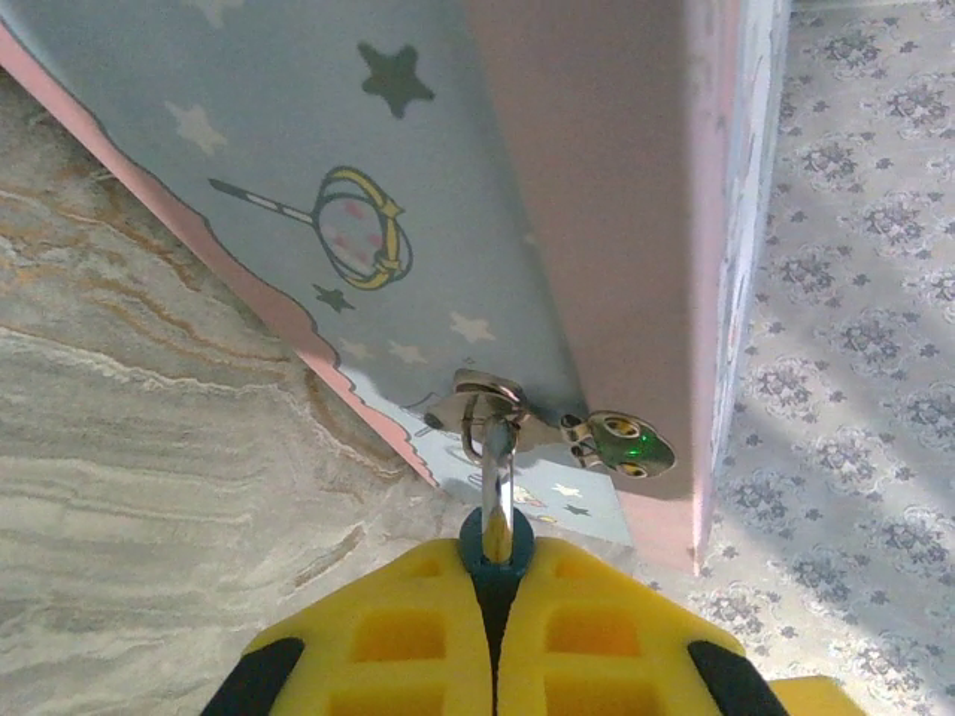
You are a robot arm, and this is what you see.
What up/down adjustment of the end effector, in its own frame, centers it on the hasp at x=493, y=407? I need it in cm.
You'd move 2.7cm up.
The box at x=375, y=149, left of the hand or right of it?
I'm going with left.
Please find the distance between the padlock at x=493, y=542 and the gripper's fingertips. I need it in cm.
1.5cm away.
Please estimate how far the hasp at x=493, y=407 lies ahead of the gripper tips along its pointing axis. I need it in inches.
Roughly 0.3in.
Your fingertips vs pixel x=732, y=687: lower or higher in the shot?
In the shot, the fingertips appear higher than pixel x=732, y=687.
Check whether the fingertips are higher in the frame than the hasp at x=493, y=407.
No.
